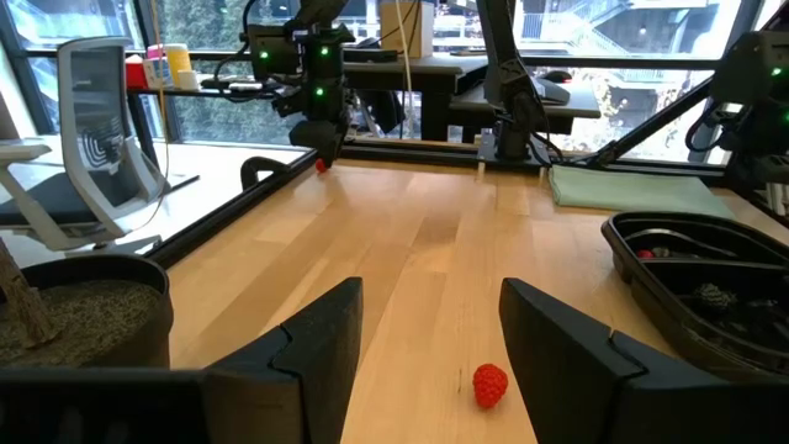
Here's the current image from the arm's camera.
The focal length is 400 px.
(1) If the red raspberry shifted slightly right in the frame, would the horizontal distance between the red raspberry and the black tupperware shrink?
Solution: yes
(2) Suppose the picture is mirrored left-to-right. Is the red raspberry then to the right or left of the black tupperware?
Solution: right
